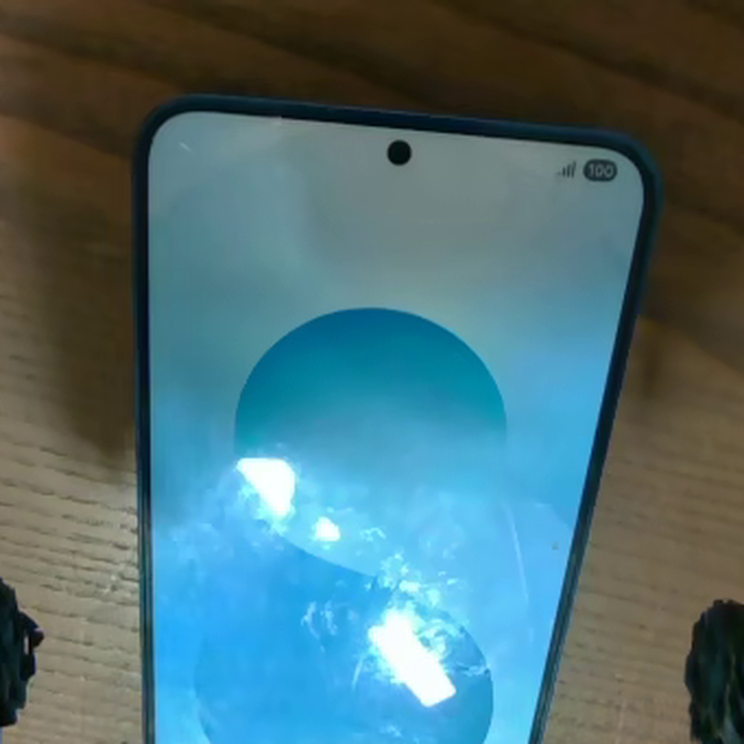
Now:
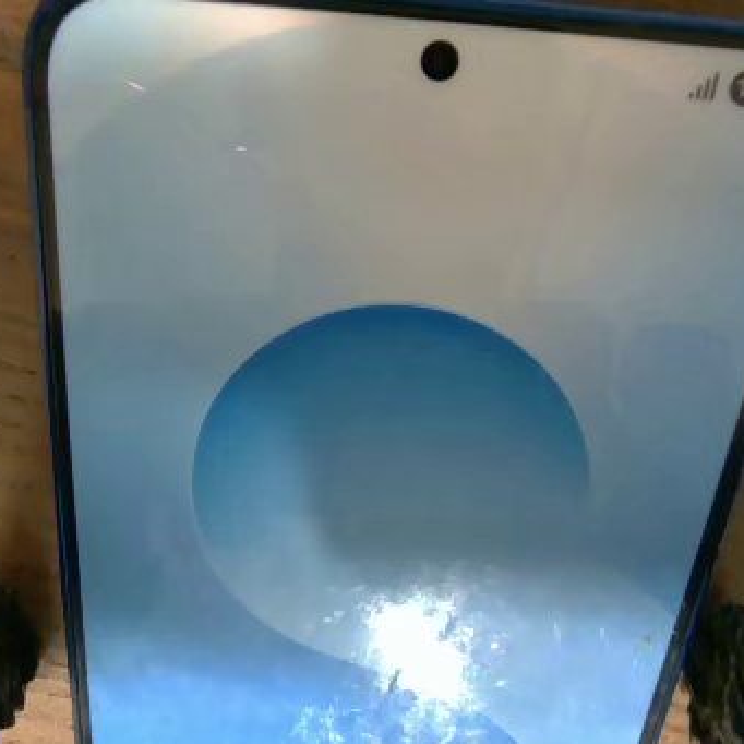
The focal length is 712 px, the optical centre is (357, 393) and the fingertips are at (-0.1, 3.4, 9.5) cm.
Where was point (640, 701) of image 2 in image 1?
[552, 594]
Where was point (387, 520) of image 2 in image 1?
[368, 458]
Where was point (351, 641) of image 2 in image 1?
[343, 551]
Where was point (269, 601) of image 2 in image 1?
[285, 520]
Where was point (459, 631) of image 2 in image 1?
[420, 542]
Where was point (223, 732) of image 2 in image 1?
[252, 626]
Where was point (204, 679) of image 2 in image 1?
[237, 582]
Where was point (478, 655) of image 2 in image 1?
[435, 561]
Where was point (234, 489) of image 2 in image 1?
[263, 435]
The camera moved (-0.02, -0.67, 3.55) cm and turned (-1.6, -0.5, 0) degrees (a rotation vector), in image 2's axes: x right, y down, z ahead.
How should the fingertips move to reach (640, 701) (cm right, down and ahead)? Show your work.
In image 1: (552, 594)
Lens distortion: small
Without the rotation = (552, 594) rotated by (1.6, 0.5, 0) degrees = (557, 573)
Parallax in y = 573 − 701 = -128 px
Pixels from centre = 573 − 393 = 180 px
Depth = (focal length × move down − pixels from centre × move ahead) ÷ parallax = (712 × (-0.67) − 180 × 3.55) ÷ (-128) = (-477.04 − 639) ÷ (-128) = -1116.04 ÷ (-128) = 8.7 cm
Right of the camera = (x − centre x) × depth ÷ focal length = (640 − 357) × 8.7 ÷ 712 = 3.5 cm
Down from the camera = (y − centre y) × depth ÷ focal length = (701 − 393) × 8.7 ÷ 712 = 3.8 cm
From the fingertips = (right, down, depth) − fingertips = (3.5, 3.8, 8.7) − (-0.1, 3.4, 9.5) = (3.6, 0.4, -0.8) cm
If I closed now, would that point be between the fingertips? maybe
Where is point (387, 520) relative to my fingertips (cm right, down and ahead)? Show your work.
In image 1: (368, 458)
Lens distortion: small
Without the rotation = (368, 458) rotated by (1.6, 0.5, 0) degrees = (374, 438)
Parallax in y = 438 − 520 = -82 px
Pixels from centre = 438 − 393 = 45 px
Depth = (focal length × move down − pixels from centre × move ahead) ÷ parallax = (712 × (-0.67) − 45 × 3.55) ÷ (-82) = (-477.04 − 159.75) ÷ (-82) = -636.79 ÷ (-82) = 7.8 cm
Right of the camera = (x − centre x) × depth ÷ focal length = (387 − 357) × 7.8 ÷ 712 = 0.3 cm
Down from the camera = (y − centre y) × depth ÷ focal length = (520 − 393) × 7.8 ÷ 712 = 1.4 cm
From the fingertips = (right, down, depth) − fingertips = (0.3, 1.4, 7.8) − (-0.1, 3.4, 9.5) = (0.4, -2.0, -1.7) cm
If I closed now, would that point be between the fingertips? no
